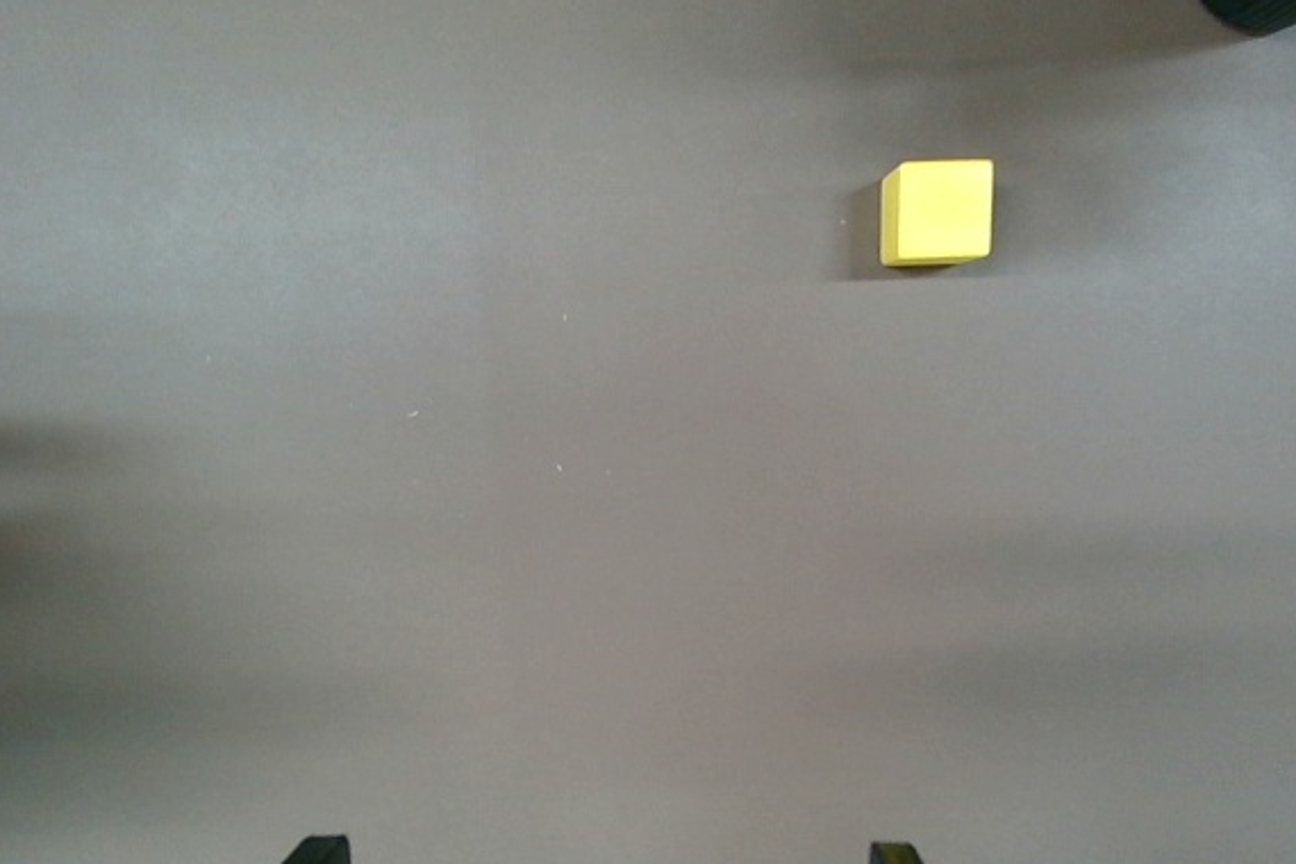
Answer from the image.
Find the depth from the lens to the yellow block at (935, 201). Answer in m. 0.467 metres
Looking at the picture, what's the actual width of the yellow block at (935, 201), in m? 0.056 metres
